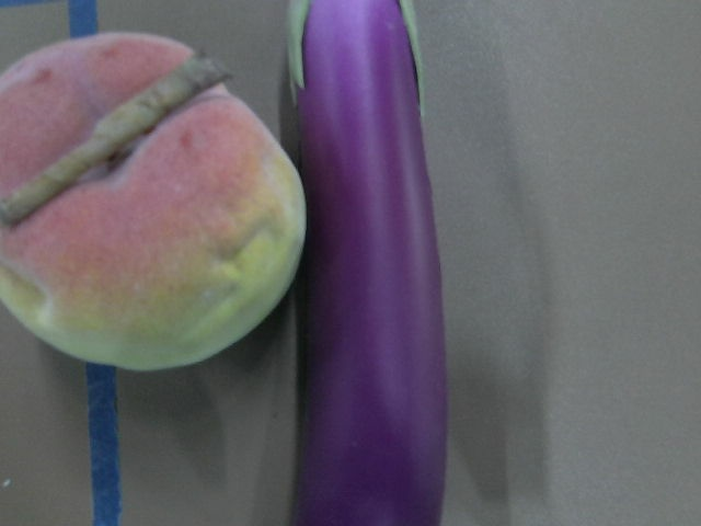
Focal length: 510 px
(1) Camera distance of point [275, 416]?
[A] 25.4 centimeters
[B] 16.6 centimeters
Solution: [B]
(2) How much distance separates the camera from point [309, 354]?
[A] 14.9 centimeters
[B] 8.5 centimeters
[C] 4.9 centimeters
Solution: [A]
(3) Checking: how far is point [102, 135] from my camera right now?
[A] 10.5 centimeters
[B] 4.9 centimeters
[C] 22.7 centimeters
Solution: [A]
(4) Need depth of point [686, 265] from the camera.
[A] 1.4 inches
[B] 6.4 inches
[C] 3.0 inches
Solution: [B]
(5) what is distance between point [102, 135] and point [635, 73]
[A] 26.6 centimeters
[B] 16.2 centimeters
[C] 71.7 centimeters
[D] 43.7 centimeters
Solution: [B]
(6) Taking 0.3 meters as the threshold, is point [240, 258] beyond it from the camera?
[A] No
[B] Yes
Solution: [A]
